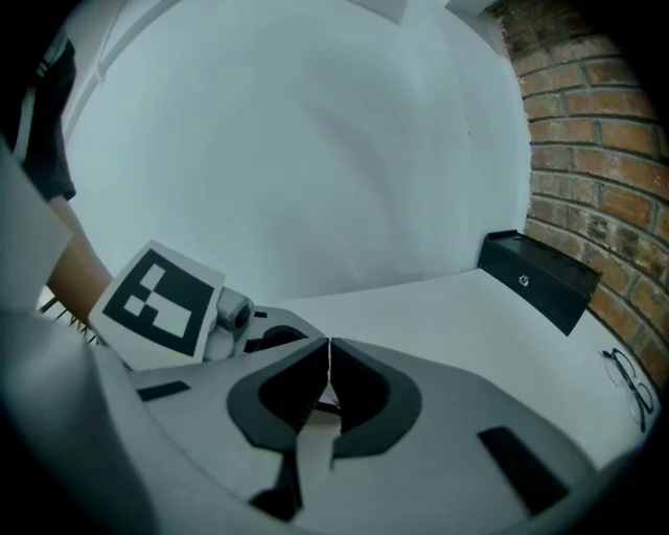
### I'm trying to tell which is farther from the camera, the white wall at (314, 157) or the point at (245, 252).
the point at (245, 252)

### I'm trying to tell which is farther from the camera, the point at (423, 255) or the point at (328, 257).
the point at (328, 257)

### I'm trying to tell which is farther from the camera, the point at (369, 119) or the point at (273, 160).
the point at (273, 160)

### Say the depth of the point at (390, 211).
0.306 meters

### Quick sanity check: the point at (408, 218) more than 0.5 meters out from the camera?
no

